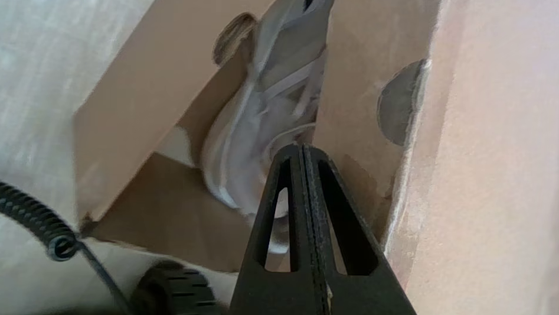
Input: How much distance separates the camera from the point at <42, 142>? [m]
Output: The camera is 0.303 m from the point at <42, 142>.
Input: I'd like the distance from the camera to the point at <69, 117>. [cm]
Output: Around 30.0 cm.
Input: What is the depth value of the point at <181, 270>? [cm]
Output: 41.3 cm from the camera.
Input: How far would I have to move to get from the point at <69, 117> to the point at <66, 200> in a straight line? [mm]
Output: 86 mm
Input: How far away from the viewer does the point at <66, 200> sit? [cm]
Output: Approximately 34.1 cm.
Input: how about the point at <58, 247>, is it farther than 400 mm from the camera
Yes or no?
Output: no
